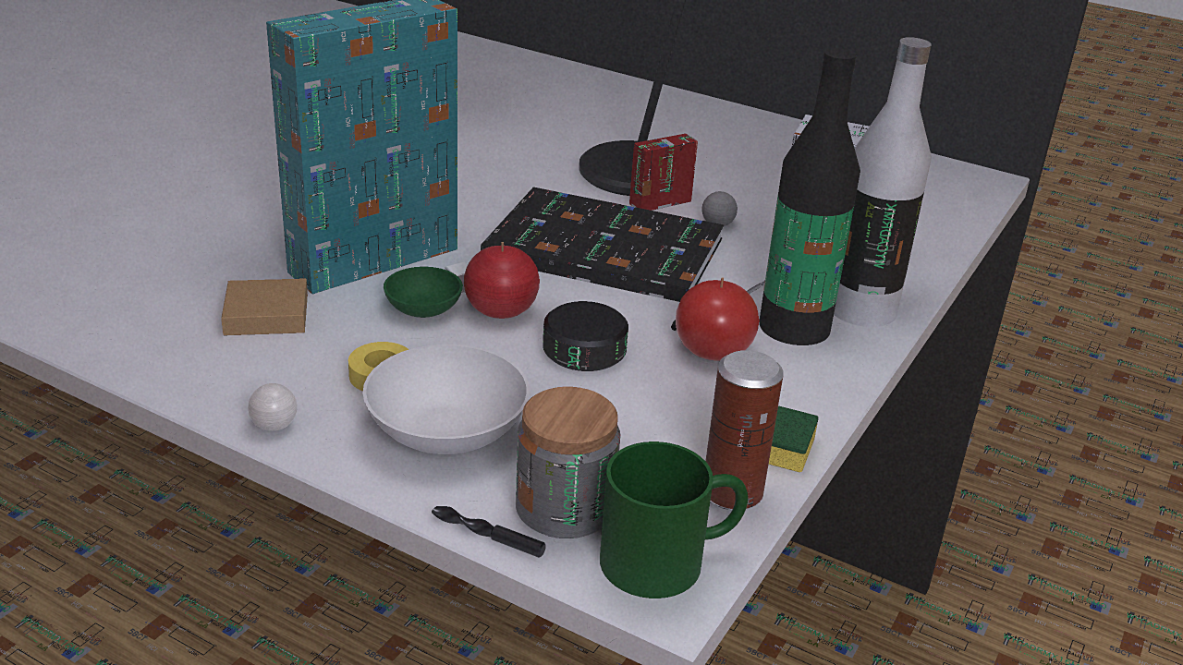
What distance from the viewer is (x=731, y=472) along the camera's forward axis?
103.3 centimetres

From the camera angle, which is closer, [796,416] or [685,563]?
[685,563]

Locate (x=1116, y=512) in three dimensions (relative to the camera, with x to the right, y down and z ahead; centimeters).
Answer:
(97.4, 33.3, 230.3)

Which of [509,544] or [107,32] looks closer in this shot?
[509,544]

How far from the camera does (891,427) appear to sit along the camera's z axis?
1.974 m

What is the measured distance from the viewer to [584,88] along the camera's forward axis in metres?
1.878

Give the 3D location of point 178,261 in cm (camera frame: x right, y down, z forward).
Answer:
(-45.4, -7.8, 136.5)

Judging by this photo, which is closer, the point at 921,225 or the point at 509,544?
the point at 509,544

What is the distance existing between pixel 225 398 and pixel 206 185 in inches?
18.32

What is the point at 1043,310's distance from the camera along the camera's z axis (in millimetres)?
2927

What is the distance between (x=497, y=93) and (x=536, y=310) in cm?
62.1

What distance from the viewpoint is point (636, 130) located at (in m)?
1.750

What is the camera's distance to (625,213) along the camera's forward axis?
58.48 inches

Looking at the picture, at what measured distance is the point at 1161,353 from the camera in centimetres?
279.3

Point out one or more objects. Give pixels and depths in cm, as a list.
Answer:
- bottle (813, 215): 121.1 cm
- can (585, 335): 121.7 cm

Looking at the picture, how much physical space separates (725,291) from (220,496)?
1.299m

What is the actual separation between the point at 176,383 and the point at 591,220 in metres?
0.523

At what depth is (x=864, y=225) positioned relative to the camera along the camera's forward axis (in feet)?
4.180
